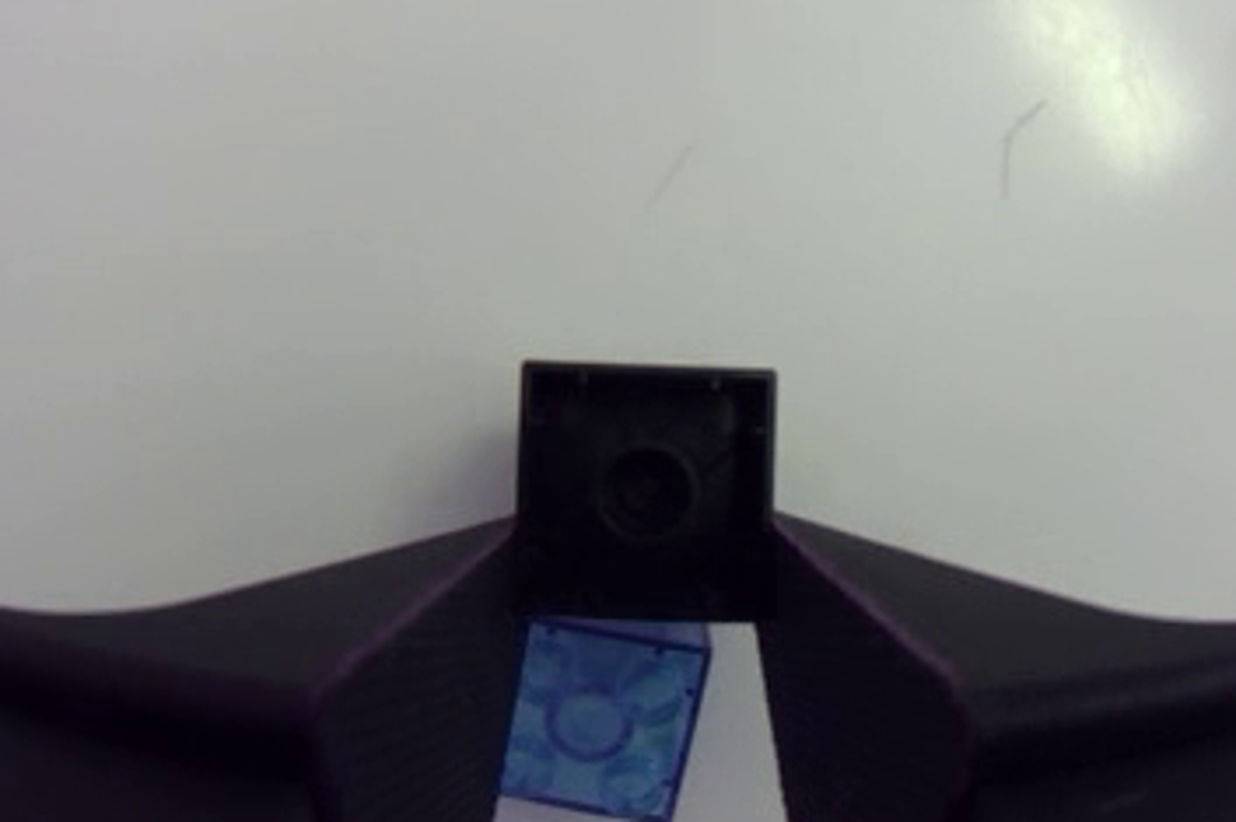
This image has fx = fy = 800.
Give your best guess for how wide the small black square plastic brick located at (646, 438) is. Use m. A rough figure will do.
0.03m.
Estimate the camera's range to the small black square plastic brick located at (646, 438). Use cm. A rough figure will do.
10cm.
